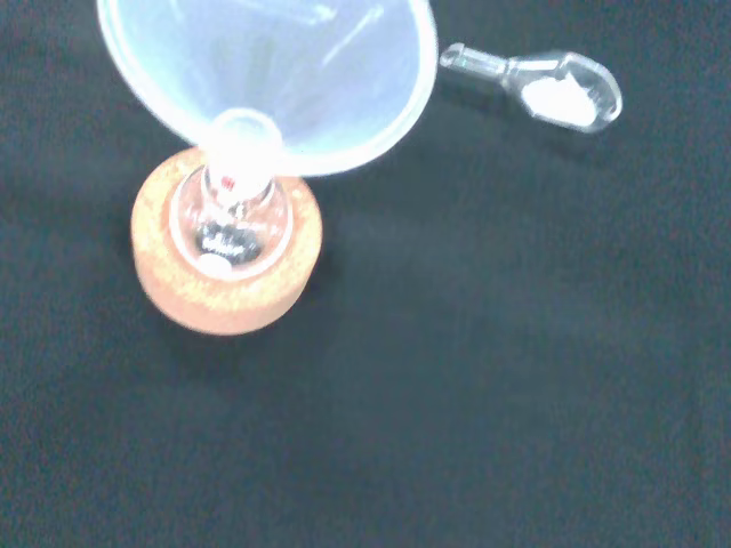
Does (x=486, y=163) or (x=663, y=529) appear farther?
(x=486, y=163)

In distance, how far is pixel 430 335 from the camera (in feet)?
1.090

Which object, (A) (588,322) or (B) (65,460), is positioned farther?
(A) (588,322)

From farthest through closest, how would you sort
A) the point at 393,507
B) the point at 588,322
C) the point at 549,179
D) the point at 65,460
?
the point at 549,179, the point at 588,322, the point at 393,507, the point at 65,460

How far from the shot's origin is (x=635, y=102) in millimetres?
425

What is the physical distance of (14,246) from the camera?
298 millimetres

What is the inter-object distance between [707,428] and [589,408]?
65 mm

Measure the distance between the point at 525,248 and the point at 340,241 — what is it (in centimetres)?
9.9

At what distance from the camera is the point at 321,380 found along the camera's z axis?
310mm

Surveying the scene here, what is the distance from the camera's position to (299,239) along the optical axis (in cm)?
29.9

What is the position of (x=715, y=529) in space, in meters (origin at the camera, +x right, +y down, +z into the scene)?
(0.165, 0.121, 0.334)

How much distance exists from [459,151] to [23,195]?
0.214 metres

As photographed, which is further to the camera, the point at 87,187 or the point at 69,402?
the point at 87,187

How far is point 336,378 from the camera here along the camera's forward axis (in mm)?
313

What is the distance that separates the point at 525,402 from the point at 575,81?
189 millimetres

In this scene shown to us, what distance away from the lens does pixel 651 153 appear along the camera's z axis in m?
0.413

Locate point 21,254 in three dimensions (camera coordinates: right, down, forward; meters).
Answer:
(-0.147, -0.009, 0.297)

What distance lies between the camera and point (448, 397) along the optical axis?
323mm

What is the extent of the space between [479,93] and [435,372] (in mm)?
167

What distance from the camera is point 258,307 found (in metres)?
0.289

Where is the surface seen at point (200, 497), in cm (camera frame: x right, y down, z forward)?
(-6.7, 8.9, 28.0)

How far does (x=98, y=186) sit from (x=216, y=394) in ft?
0.358

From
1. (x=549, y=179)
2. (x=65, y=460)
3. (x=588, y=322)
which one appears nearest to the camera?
(x=65, y=460)
